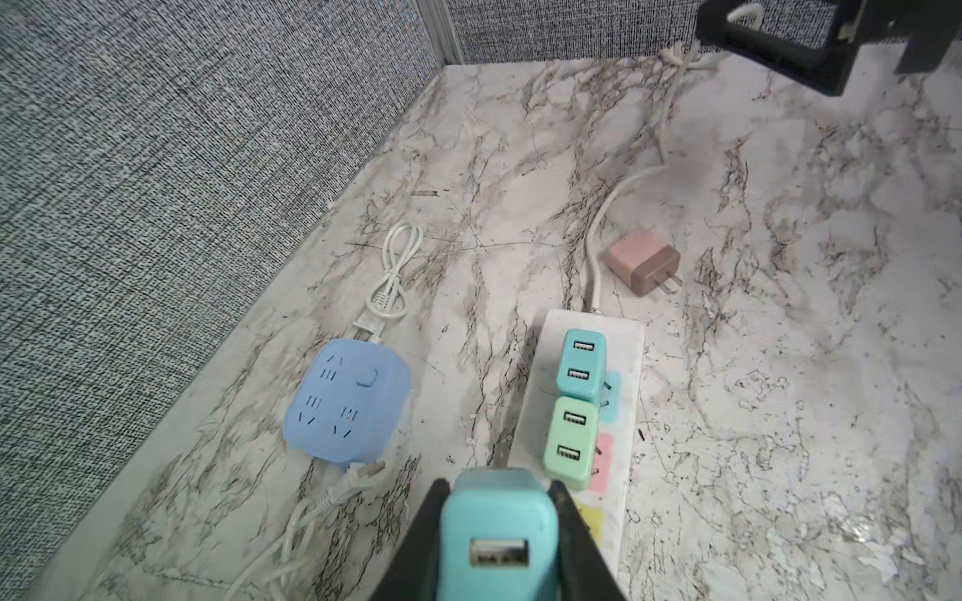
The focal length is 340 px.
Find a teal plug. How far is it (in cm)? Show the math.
Pixel: (499, 514)
Endpoints: (440, 534), (558, 534)
Size in the image = 558 − 440 = 118 px
True size ≈ 2.5 cm
Depth = focal length × true size ÷ size in the image = 340 × 2.5 ÷ 118 = 7.2 cm
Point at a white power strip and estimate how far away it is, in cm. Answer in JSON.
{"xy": [599, 502], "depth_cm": 20.1}
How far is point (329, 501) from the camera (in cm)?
25.7
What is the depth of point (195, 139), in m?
0.375
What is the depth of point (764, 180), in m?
0.317
